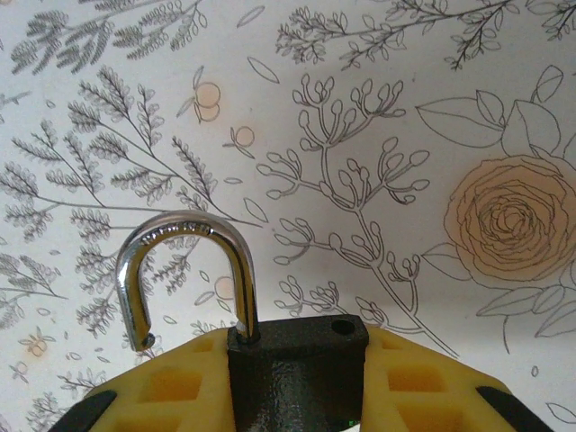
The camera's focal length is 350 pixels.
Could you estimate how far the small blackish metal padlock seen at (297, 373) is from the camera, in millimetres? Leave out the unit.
78
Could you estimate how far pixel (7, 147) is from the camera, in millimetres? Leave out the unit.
147
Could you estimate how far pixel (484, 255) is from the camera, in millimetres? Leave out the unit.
108
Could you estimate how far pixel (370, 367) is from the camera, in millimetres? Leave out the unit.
70
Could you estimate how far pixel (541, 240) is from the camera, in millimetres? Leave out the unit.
104
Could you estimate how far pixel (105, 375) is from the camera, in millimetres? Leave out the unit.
145
